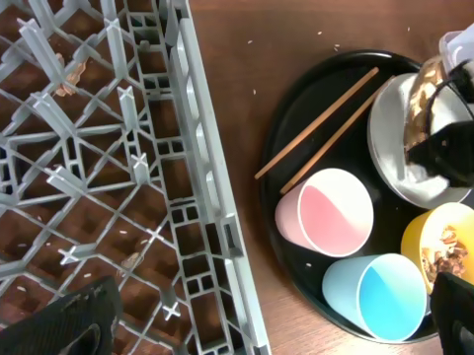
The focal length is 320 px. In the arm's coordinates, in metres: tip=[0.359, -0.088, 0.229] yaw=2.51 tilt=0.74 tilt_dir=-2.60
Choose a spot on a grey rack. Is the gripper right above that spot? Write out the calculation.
Grey rack: at (91, 169)
Spot straight below the gripper: (195, 261)
Error right in the image ≈ -0.098 m
Error up in the image ≈ 0.082 m
Image right, in the arm's axes = (cos(yaw), sin(yaw)) = (cos(2.51), sin(2.51)) = (-0.807, 0.590)
Image up, in the arm's axes = (-sin(yaw), cos(yaw)) = (-0.590, -0.807)
Move = error right * image right + error up * image up = -0.098 * (-0.807, 0.590) + 0.082 * (-0.590, -0.807) = (0.031, -0.124) m
New position = tip + move = (0.359, -0.088) + (0.031, -0.124) = (0.390, -0.212) m
Distance to move = sqrt(0.031^2 + (-0.124)^2) = 0.128 m
Lined up (within 0.02 m)? 0.128 >= 0.02, so no
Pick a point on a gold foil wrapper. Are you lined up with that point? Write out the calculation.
Gold foil wrapper: at (421, 99)
Spot straight below the gripper: (195, 261)
Error right in the image ≈ 0.222 m
Error up in the image ≈ 0.174 m
Image right, in the arm's axes = (cos(yaw), sin(yaw)) = (cos(2.51), sin(2.51)) = (-0.807, 0.590)
Image up, in the arm's axes = (-sin(yaw), cos(yaw)) = (-0.590, -0.807)
Move = error right * image right + error up * image up = 0.222 * (-0.807, 0.590) + 0.174 * (-0.590, -0.807) = (-0.282, -0.009) m
New position = tip + move = (0.359, -0.088) + (-0.282, -0.009) = (0.077, -0.097) m
Distance to move = sqrt((-0.282)^2 + (-0.009)^2) = 0.282 m
Lined up (within 0.02 m)? 0.282 >= 0.02, so no
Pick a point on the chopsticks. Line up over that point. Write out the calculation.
Chopsticks: at (317, 122)
Spot straight below the gripper: (195, 261)
Error right in the image ≈ 0.131 m
Error up in the image ≈ 0.159 m
Image right, in the arm's axes = (cos(yaw), sin(yaw)) = (cos(2.51), sin(2.51)) = (-0.807, 0.590)
Image up, in the arm's axes = (-sin(yaw), cos(yaw)) = (-0.590, -0.807)
Move = error right * image right + error up * image up = 0.131 * (-0.807, 0.590) + 0.159 * (-0.590, -0.807) = (-0.200, -0.051) m
New position = tip + move = (0.359, -0.088) + (-0.200, -0.051) = (0.159, -0.139) m
Distance to move = sqrt((-0.200)^2 + (-0.051)^2) = 0.206 m
Lined up already (within 0.02 m)? 0.206 >= 0.02, so no
